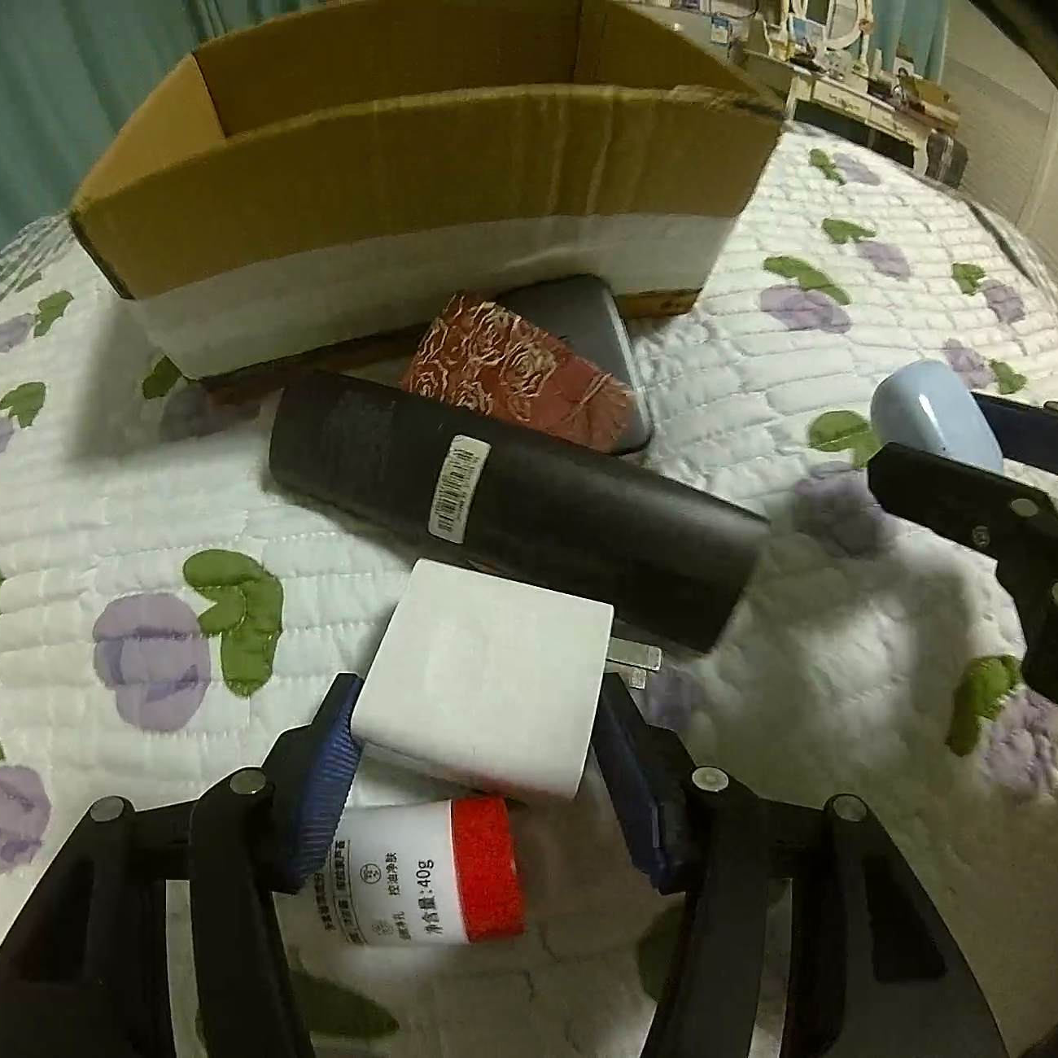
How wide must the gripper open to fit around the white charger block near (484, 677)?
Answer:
approximately 4.8 cm
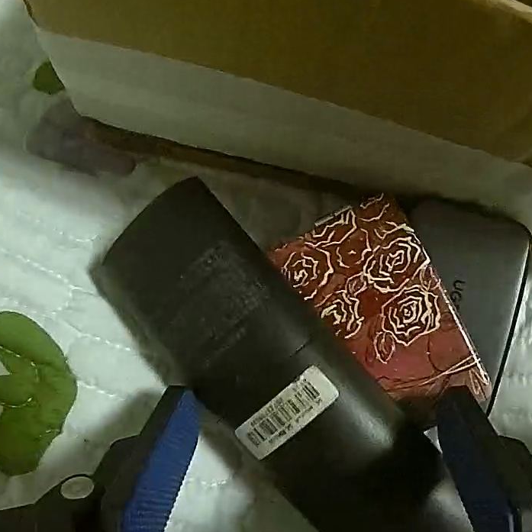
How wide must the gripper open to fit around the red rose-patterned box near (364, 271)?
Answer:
approximately 2.9 cm
